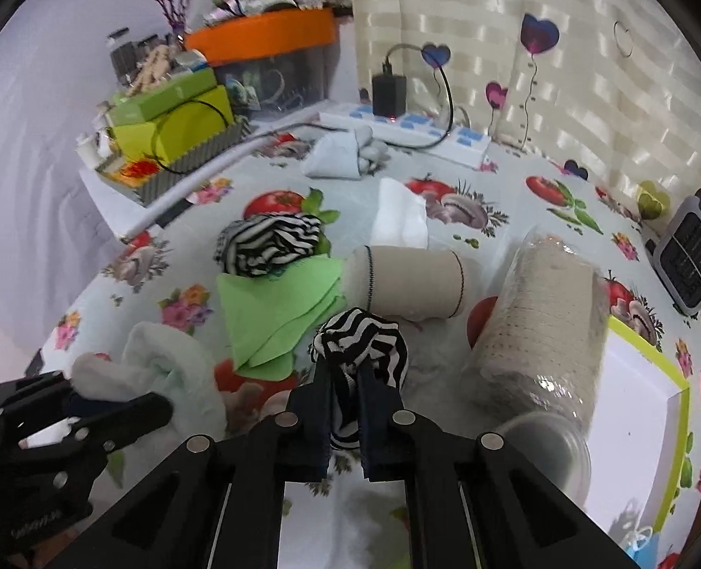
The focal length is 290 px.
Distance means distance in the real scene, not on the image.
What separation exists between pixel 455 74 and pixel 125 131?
22.72 inches

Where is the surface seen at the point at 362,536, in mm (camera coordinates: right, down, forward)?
(9, 141, 114)

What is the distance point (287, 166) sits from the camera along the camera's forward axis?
33.4cm

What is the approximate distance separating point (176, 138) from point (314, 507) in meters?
0.471

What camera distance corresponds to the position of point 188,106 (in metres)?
0.322

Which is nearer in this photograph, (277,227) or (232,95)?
(277,227)

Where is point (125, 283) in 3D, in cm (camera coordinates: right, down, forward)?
(-23.6, -0.2, 23.3)

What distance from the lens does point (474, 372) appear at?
136mm

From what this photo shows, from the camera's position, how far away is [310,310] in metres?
0.197

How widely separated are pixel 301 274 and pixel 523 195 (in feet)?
0.920

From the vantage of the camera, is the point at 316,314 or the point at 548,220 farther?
the point at 548,220

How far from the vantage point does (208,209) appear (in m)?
0.291

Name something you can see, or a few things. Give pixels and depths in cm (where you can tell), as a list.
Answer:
- white folded cloth [400,216]: 22.9 cm
- small fan [689,258]
- folded green cloth [272,314]: 19.0 cm
- power strip [407,128]: 34.4 cm
- orange-lidded tub [268,30]
- larger wrapped beige roll [542,328]: 12.2 cm

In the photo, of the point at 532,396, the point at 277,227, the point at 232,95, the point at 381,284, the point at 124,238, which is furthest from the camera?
the point at 232,95

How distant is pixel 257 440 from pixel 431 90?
1.692ft

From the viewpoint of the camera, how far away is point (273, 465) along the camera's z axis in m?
0.059

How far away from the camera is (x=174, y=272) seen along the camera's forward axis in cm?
23.7

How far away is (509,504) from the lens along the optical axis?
4.2 cm
